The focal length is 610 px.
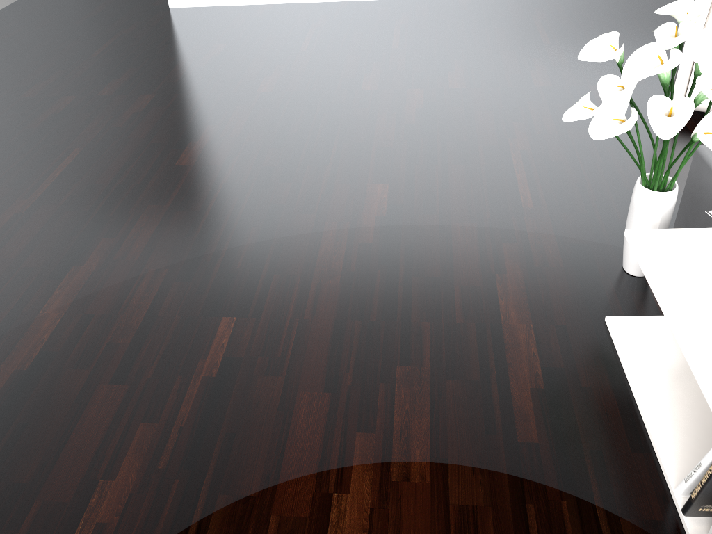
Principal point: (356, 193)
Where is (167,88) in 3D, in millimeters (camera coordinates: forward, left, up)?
(3222, 990, 552)

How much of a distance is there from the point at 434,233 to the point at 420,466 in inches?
33.2

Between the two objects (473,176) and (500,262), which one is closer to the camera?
(500,262)

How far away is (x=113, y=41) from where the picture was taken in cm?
391

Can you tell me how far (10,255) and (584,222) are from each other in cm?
196

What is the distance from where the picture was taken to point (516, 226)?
81.0 inches

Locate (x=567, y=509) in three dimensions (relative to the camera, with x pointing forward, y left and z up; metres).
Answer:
(1.27, -0.44, -0.65)

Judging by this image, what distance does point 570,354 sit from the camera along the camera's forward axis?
5.24 feet

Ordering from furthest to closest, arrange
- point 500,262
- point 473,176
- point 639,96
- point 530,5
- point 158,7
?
point 158,7, point 530,5, point 639,96, point 473,176, point 500,262

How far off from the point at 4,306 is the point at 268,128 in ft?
4.22

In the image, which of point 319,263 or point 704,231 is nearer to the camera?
point 704,231

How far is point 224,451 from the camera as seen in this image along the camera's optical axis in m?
1.43

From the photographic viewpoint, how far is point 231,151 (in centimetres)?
262

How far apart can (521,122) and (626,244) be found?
3.23 ft

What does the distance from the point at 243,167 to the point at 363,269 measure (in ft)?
2.71

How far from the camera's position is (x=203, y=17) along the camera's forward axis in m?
4.20

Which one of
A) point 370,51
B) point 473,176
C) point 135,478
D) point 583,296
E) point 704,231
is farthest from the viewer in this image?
point 370,51

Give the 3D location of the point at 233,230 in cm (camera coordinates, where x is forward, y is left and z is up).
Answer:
(214, 43, -13)

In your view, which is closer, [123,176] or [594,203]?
[594,203]

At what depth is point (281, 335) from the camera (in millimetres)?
1719

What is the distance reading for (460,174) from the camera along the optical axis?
2346 millimetres

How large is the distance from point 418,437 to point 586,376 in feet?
1.51

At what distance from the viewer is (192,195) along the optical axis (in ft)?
7.72
